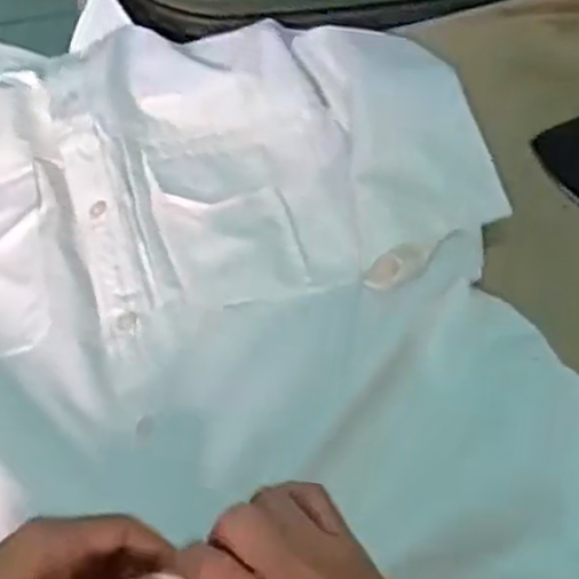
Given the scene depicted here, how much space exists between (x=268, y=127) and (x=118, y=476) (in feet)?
0.99

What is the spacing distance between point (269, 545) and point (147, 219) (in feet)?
1.02

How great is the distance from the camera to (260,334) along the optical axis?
20.84 inches

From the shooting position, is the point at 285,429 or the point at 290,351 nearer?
the point at 285,429

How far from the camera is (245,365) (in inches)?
20.07

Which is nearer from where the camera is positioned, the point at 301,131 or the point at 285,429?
the point at 285,429

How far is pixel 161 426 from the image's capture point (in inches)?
18.65

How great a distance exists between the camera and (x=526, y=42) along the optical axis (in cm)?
75.5

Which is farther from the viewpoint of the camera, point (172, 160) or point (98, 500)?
point (172, 160)

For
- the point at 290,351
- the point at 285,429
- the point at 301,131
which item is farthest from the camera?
the point at 301,131

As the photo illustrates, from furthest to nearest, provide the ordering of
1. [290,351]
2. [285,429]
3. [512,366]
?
1. [512,366]
2. [290,351]
3. [285,429]

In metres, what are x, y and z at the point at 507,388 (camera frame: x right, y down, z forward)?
(0.142, 0.066, 0.557)

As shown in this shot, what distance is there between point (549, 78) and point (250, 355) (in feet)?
1.28

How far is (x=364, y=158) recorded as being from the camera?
24.26 inches

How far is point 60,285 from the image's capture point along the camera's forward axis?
1.802 feet

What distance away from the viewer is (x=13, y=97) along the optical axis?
60.5cm

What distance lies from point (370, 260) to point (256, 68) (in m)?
0.18

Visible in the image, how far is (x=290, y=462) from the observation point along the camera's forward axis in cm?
44.9

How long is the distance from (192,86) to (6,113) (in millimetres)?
137

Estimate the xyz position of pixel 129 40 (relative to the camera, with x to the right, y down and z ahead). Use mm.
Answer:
(-119, -182, 632)

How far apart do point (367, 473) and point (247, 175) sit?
0.24 metres

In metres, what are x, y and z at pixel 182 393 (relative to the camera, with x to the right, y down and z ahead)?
(-0.065, 0.063, 0.493)

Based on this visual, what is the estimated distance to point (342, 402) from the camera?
0.49 metres
